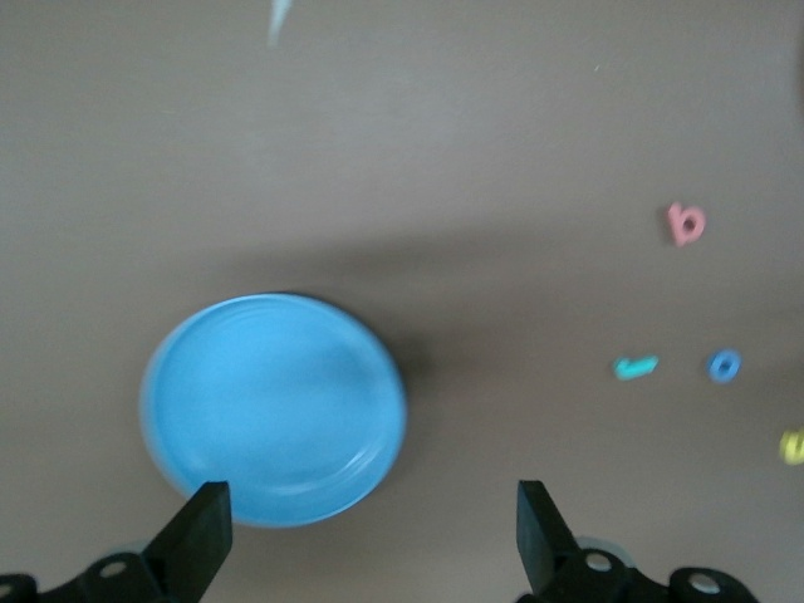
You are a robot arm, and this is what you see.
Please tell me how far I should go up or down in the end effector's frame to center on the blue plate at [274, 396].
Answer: down 1.2 in
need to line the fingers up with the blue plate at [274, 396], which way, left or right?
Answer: left
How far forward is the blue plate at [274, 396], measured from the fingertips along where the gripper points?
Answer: 8.9 in
